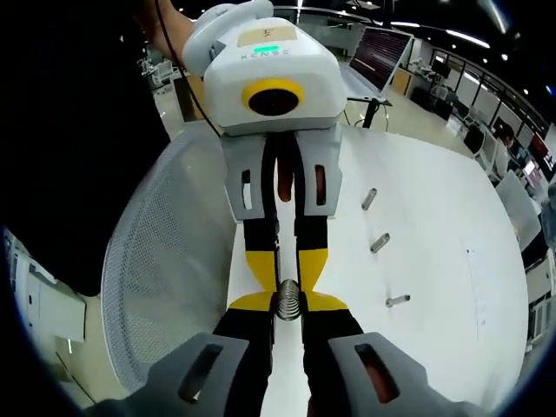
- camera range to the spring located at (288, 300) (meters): 0.111
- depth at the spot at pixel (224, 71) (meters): 0.057
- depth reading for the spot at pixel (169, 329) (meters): 0.181
